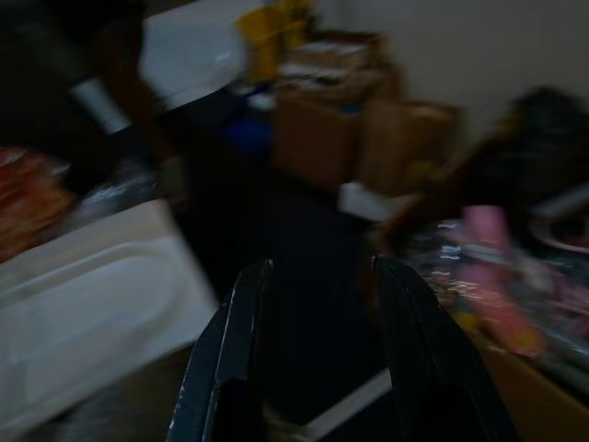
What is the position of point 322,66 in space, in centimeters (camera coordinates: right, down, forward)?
(6.3, -35.6, 88.8)

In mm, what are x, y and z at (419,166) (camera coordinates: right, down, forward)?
(282, -114, 854)

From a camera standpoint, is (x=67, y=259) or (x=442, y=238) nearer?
(x=67, y=259)

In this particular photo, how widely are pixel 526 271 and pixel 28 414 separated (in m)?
0.57

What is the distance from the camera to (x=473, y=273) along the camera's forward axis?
47.7cm

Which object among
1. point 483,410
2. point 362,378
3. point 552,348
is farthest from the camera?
point 362,378

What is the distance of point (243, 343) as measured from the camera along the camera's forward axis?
7.4 centimetres

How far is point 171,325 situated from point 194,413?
0.626 feet

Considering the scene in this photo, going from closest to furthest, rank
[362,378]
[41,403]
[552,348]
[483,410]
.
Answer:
[483,410] < [41,403] < [552,348] < [362,378]

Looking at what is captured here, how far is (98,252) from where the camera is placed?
0.26 m

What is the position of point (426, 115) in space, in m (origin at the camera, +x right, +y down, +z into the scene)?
(0.279, -0.215, 0.796)

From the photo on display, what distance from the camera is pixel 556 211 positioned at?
0.56 m

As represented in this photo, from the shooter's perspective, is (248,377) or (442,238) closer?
(248,377)

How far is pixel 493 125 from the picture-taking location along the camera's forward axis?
2.736 ft

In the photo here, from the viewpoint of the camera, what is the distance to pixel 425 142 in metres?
0.82

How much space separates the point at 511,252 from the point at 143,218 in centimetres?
48.0

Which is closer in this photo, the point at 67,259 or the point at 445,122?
the point at 67,259

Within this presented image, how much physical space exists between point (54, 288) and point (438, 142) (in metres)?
0.78

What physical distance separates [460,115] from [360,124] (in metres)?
0.23

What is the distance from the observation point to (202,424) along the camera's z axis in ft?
0.20

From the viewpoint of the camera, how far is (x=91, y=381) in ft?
0.72

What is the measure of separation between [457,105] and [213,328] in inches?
37.30

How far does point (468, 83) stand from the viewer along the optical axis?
836 mm
